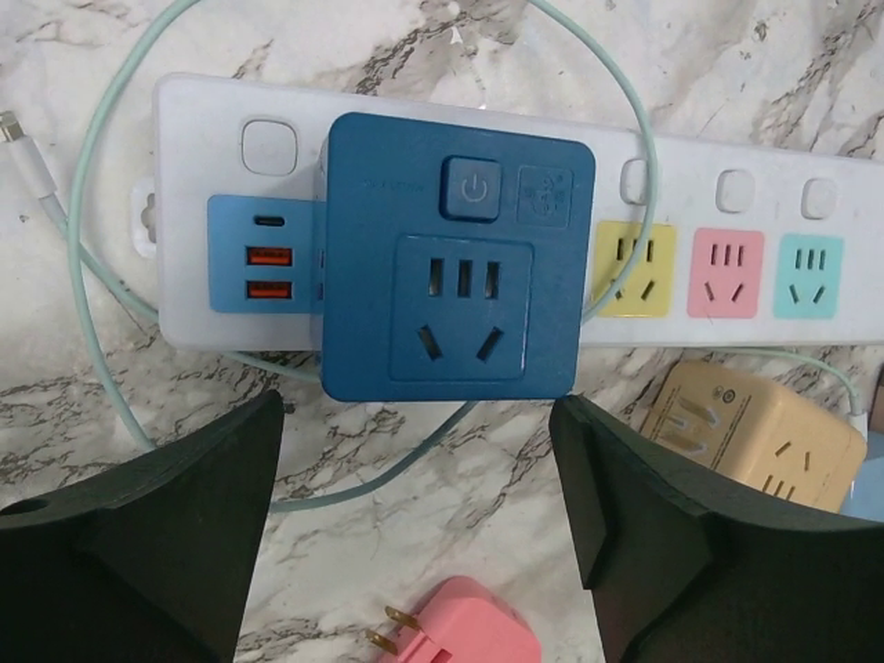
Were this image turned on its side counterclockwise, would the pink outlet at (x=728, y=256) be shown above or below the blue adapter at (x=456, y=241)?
above

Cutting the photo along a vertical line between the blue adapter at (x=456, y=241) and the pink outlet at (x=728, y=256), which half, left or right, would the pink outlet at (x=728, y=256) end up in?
right

